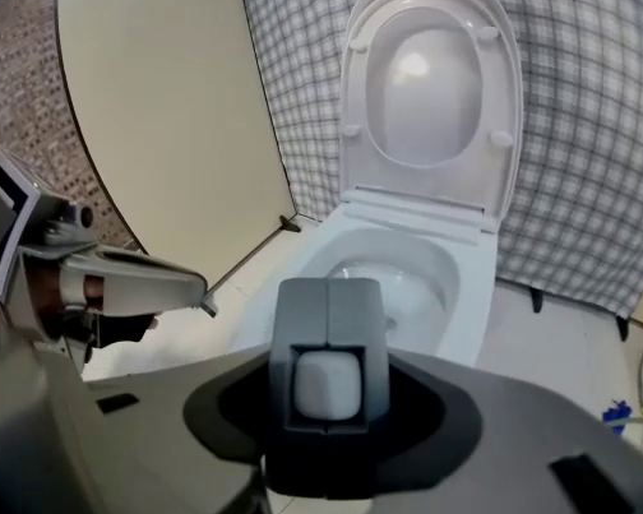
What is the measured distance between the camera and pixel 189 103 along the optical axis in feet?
1.928

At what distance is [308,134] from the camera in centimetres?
81.0

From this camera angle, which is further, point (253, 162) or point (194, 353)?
point (253, 162)

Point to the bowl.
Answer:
[452, 295]

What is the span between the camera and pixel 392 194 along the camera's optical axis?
41.1 cm

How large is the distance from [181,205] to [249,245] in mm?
428

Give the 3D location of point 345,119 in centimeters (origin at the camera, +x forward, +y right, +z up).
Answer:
(37.1, 5.1, 30.8)

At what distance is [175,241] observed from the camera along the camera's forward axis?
2.437ft

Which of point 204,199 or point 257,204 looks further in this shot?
point 257,204

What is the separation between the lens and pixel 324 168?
2.840 feet

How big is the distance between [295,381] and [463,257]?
343mm

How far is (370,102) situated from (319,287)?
43.2 cm

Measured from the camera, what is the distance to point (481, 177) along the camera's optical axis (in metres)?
0.276

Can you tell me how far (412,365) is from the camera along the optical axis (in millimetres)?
68

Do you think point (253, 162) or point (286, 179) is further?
point (286, 179)

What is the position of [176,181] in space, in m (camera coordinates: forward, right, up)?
(0.675, -0.614, 0.310)

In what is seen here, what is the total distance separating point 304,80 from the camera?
63.0cm

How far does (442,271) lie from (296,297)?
344 millimetres
